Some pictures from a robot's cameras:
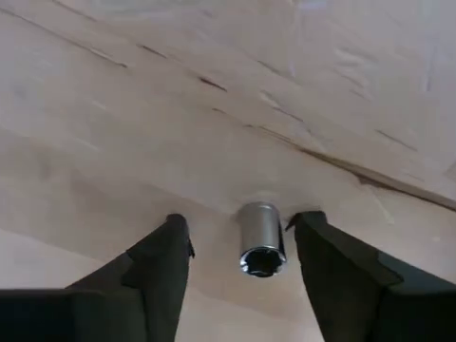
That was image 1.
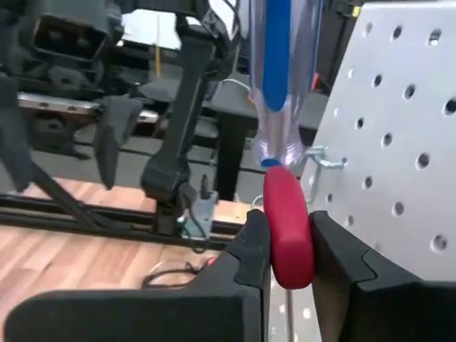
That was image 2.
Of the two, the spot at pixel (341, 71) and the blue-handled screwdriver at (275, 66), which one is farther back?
the spot at pixel (341, 71)

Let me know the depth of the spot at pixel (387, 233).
~145 millimetres

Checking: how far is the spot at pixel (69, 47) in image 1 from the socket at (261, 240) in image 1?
~73 millimetres

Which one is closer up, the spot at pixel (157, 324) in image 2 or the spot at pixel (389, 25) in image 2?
the spot at pixel (157, 324) in image 2

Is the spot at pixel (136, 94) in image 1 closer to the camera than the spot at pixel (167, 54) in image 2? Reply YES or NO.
YES

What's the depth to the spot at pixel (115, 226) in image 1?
~109 millimetres

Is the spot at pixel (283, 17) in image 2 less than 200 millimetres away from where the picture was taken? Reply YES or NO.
YES

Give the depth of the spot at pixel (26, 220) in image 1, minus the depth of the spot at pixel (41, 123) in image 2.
-161 millimetres

